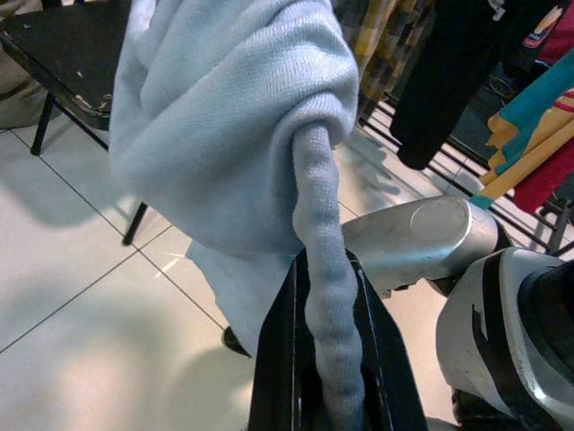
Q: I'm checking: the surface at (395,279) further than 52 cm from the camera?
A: nope
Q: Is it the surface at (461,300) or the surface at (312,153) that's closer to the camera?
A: the surface at (312,153)
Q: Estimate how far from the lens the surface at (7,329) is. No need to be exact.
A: roughly 75 cm
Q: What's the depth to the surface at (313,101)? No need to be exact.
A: roughly 8 cm
